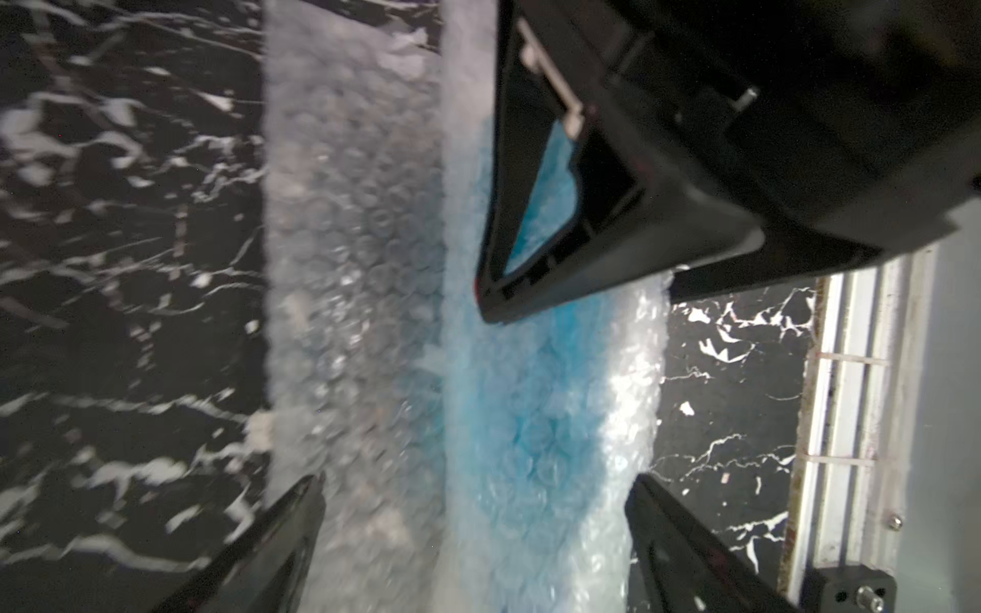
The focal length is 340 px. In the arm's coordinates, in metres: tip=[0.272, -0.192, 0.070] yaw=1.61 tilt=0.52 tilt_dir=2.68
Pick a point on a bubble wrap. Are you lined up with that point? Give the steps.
Bubble wrap: at (355, 252)
Where the gripper would land: (445, 421)
Offset right in the picture ~ -0.036 m
Offset up in the picture ~ 0.067 m
Picture right, in the arm's axes = (cos(yaw), sin(yaw)) = (cos(1.61), sin(1.61)) = (-0.039, 0.999)
Picture up, in the arm's axes = (-sin(yaw), cos(yaw)) = (-0.999, -0.039)
Move = offset right * picture right + offset up * picture up = -0.036 * (-0.039, 0.999) + 0.067 * (-0.999, -0.039) = (-0.066, -0.039) m
Target = tip + move = (0.272, -0.192) + (-0.066, -0.039) = (0.206, -0.231) m
Distance to move = sqrt((-0.066)**2 + (-0.039)**2) = 0.077 m
Lined up (within 0.02 m)? 0.077 >= 0.02, so no
